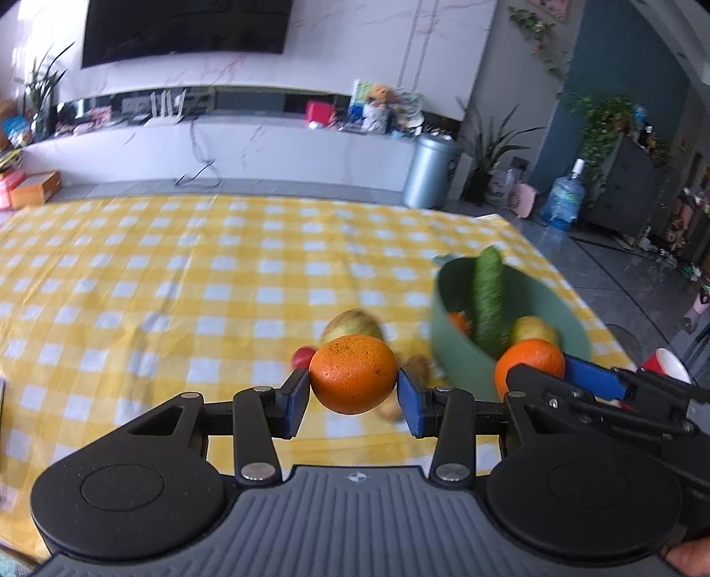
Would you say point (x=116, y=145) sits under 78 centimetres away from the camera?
No.

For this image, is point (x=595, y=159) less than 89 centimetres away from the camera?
No.

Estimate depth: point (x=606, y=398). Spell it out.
Fifteen centimetres.

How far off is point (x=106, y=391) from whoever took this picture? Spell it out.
Twenty-three centimetres.

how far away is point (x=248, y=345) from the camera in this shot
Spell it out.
Thirty-two centimetres.

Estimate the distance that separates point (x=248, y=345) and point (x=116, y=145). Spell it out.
One hundred seventy-three centimetres.

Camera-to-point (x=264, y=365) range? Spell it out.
Thirty centimetres.

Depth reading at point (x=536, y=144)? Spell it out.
Two hundred eleven centimetres.

